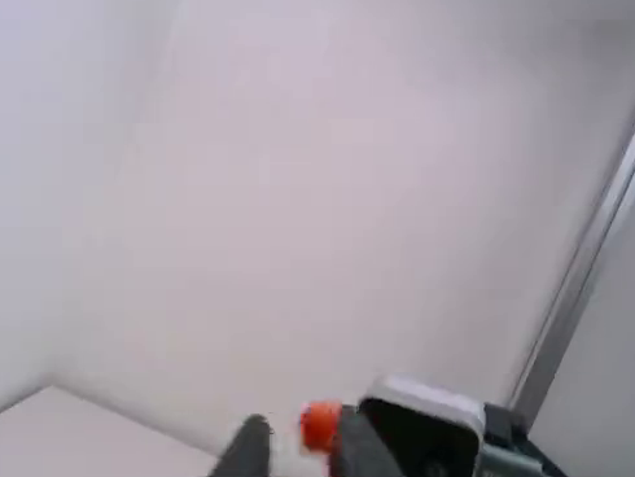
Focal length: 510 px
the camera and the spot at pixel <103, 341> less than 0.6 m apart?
nope
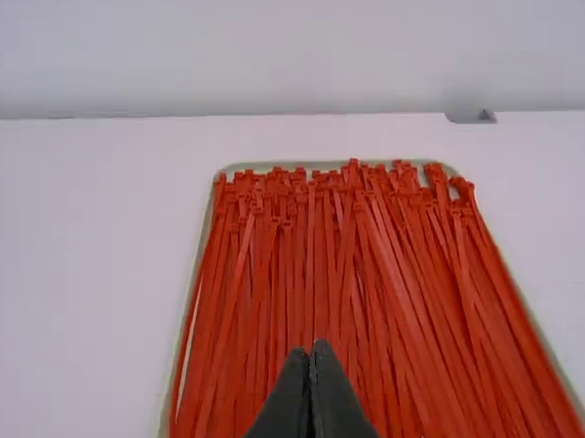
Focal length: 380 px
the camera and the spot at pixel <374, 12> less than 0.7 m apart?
yep
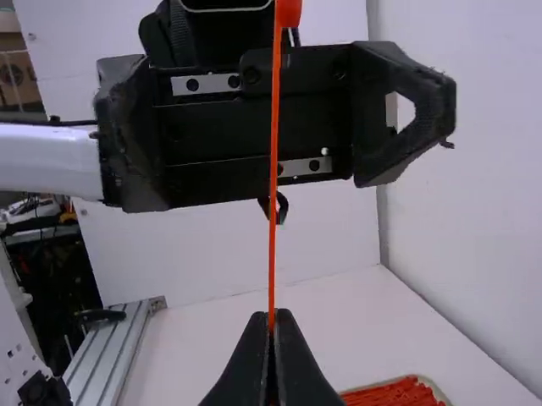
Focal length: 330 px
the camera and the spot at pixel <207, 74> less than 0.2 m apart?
yep
